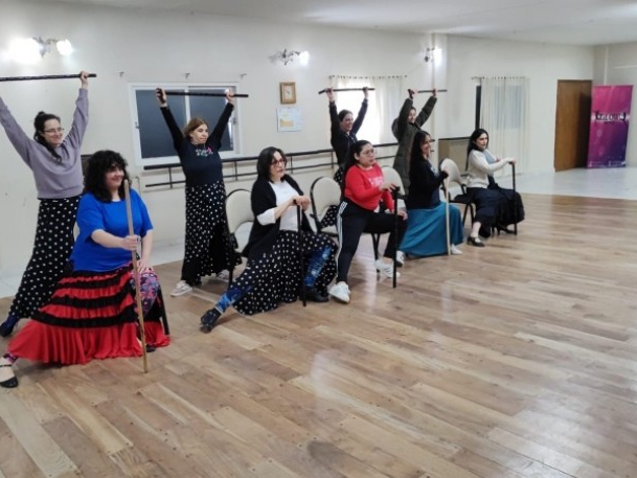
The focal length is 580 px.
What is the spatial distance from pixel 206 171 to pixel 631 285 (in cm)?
309

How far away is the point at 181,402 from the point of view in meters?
2.58

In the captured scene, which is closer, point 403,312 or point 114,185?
point 114,185

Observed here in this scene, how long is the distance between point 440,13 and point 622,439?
18.6ft

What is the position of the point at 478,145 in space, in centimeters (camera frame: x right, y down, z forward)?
(153, -89, 563)

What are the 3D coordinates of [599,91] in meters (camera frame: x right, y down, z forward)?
(5.35, -2.81, 11.36)

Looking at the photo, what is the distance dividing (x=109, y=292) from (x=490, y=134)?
8.07 m

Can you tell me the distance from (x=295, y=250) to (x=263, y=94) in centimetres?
317

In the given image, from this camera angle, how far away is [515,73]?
10.2 metres

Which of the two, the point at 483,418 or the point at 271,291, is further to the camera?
the point at 271,291

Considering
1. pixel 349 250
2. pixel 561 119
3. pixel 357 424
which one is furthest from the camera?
pixel 561 119

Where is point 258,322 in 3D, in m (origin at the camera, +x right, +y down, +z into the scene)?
(-0.38, 0.52, 3.59)

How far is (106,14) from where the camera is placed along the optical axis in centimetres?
521

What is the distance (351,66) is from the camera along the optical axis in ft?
24.5

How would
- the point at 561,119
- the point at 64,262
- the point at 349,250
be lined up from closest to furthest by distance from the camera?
the point at 64,262
the point at 349,250
the point at 561,119

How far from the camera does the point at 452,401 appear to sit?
2546mm

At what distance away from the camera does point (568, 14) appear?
7525 mm

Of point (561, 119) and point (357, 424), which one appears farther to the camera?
point (561, 119)

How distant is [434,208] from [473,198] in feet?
2.70

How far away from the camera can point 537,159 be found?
36.5 feet

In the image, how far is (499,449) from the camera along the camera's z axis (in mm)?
2168

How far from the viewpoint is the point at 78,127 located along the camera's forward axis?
11.5 ft

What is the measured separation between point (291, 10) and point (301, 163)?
179cm
